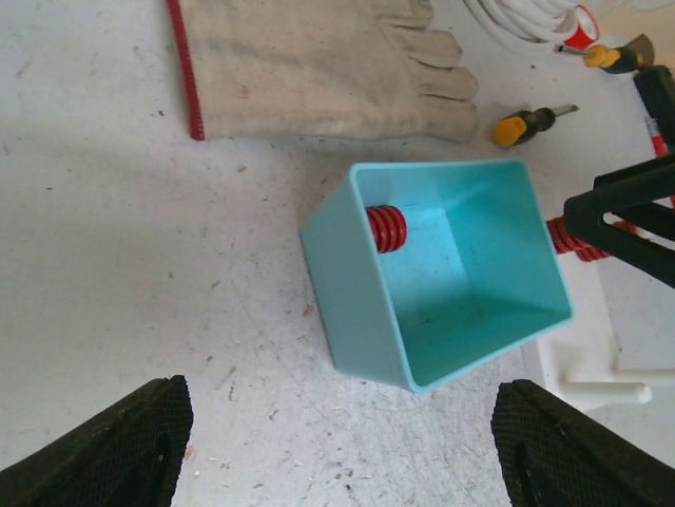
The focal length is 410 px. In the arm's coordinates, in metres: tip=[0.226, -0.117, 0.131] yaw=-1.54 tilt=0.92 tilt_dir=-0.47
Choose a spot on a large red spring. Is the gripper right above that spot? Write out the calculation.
Large red spring: at (387, 221)
Where the gripper would land: (208, 400)
Error right in the picture ≈ 0.091 m
Error up in the picture ≈ 0.104 m
Picture right, in the arm's axes = (cos(yaw), sin(yaw)) = (cos(-1.54), sin(-1.54)) = (0.031, -1.000)
Picture up, in the arm's axes = (-sin(yaw), cos(yaw)) = (1.000, 0.031)
Move = error right · picture right + error up · picture up = 0.091 · (0.031, -1.000) + 0.104 · (1.000, 0.031) = (0.107, -0.088) m
Goal = tip + move = (0.226, -0.117) + (0.107, -0.088) = (0.333, -0.205) m
Length of the move = √(0.107² + (-0.088)²) = 0.139 m
Lined up (within 0.02 m)? 0.139 ≥ 0.02, so no
